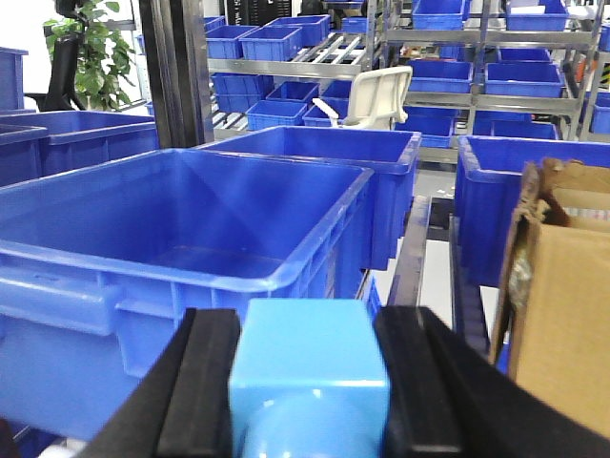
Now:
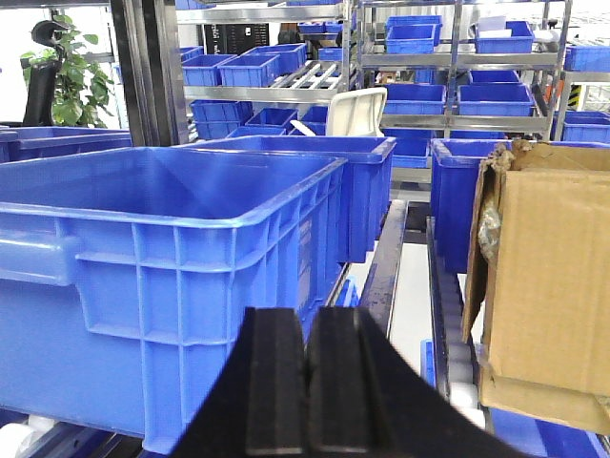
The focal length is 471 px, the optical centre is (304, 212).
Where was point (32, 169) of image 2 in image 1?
[65, 182]
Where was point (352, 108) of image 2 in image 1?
[375, 87]
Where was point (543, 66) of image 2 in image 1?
[576, 45]
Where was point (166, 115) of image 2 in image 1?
[191, 108]
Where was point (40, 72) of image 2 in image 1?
[63, 45]
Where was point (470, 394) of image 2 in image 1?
hidden
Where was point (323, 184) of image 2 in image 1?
[351, 207]
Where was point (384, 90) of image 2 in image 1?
[409, 68]
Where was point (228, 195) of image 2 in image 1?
[253, 199]
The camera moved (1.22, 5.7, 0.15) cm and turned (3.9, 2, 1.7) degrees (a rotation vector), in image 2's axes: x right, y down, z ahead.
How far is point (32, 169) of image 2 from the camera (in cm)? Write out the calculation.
Same point in image 1: (65, 182)
Lens distortion: small
Without the rotation = (65, 182) rotated by (-3.9, -2, -1.7) degrees = (44, 221)
Disparity in y = 221 − 169 = 52 px
Pixels from centre = 221 − 212 = 9 px
Depth = (focal length × move down − pixels from centre × move ahead) / disparity = (471 × 5.7 − 9 × 0.15) / 52 = (2684.7 − 1.35) / 52 = 2683.35 / 52 = 51.6 cm
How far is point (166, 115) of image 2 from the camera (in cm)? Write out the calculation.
Same point in image 1: (191, 108)
Lens distortion: small
Without the rotation = (191, 108) rotated by (-3.9, -2, -1.7) degrees = (172, 144)
Disparity in y = 144 − 115 = 29 px
Pixels from centre = 144 − 212 = -68 px
Depth = (focal length × move down − pixels from centre × move ahead) / disparity = (471 × 5.7 − (-68) × 0.15) / 29 = (2684.7 − (-10.2)) / 29 = 2694.9 / 29 = 92.9 cm
